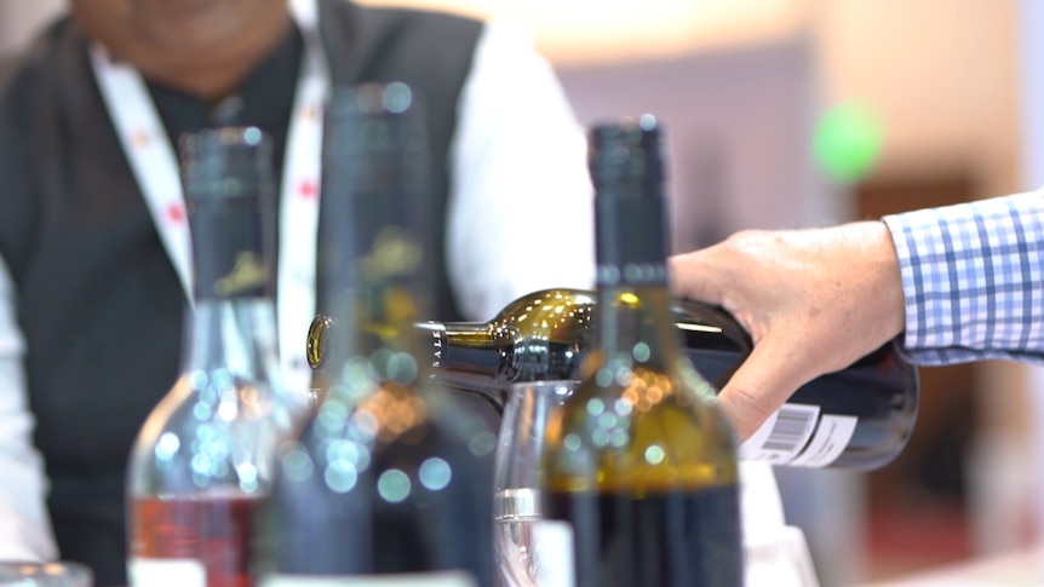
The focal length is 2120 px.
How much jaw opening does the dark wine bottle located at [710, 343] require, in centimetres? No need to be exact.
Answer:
approx. 8 cm
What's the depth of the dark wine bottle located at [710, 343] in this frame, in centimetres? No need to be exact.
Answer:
approx. 107 cm
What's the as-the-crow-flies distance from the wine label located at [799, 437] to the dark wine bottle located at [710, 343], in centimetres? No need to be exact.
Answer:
approx. 7 cm
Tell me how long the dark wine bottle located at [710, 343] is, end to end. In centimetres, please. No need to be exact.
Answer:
approx. 30 cm
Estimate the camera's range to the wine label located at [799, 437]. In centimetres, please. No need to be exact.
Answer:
approx. 105 cm
